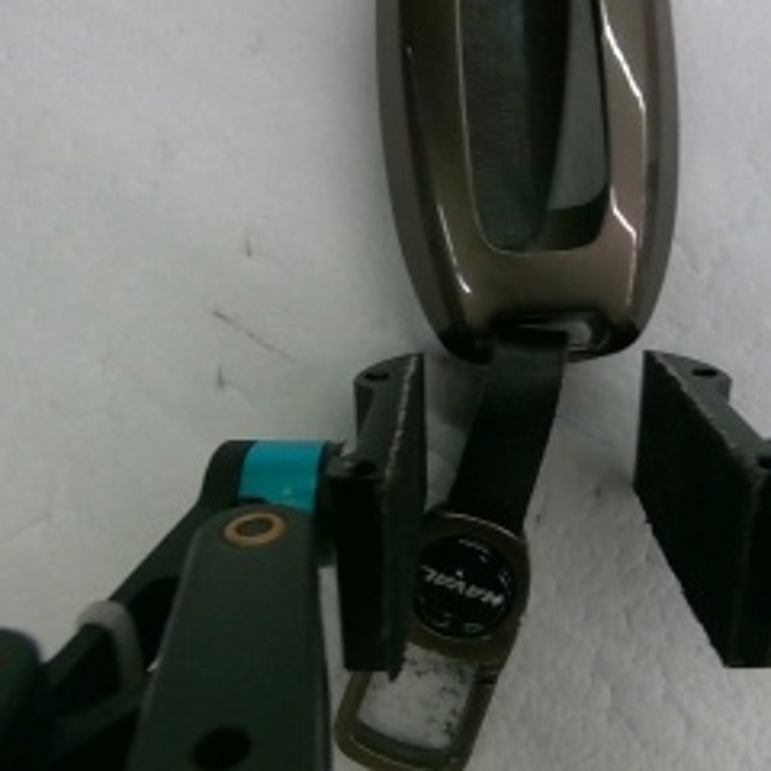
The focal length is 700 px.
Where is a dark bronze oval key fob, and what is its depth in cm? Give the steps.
Pixel: (525, 85)
Edges: (390, 179), (673, 179)
Span in the image = 673 - 390 = 283 px
True span ~ 3.9 cm
Distance = focal length * true span / span in the image = 700 * 3.9 / 283 = 9.6 cm
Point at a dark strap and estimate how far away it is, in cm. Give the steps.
Pixel: (512, 425)
Edges: (484, 518), (537, 330)
Span in the image = sqrt((537 - 484)**2 + (518 - 330)**2) = 195 px
True span ~ 2.7 cm
Distance = focal length * true span / span in the image = 700 * 2.7 / 195 = 9.7 cm
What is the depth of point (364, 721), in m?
0.112
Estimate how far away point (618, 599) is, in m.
0.113
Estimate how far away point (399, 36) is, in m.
0.092
